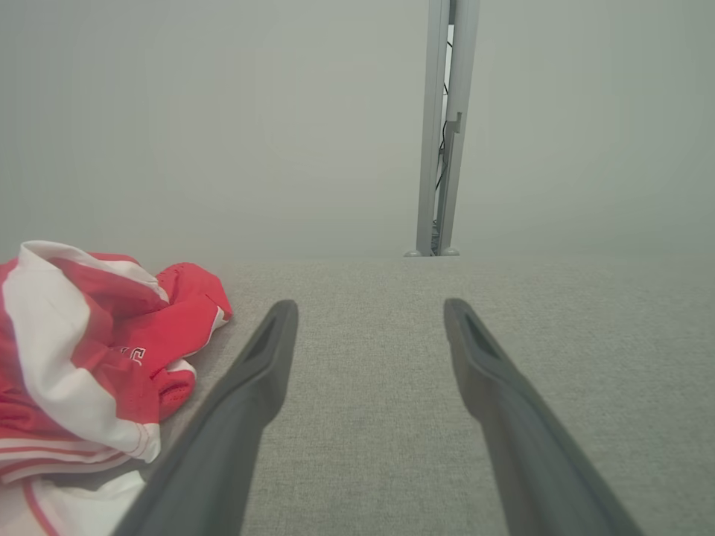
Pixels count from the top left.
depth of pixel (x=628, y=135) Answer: 61.2 centimeters
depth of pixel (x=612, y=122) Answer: 60.4 centimeters
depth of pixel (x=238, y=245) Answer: 74.0 centimeters
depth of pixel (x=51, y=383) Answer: 16.7 centimeters
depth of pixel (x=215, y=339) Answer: 31.0 centimeters
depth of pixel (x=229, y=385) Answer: 7.6 centimeters
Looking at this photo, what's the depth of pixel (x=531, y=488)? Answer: 5.7 centimeters
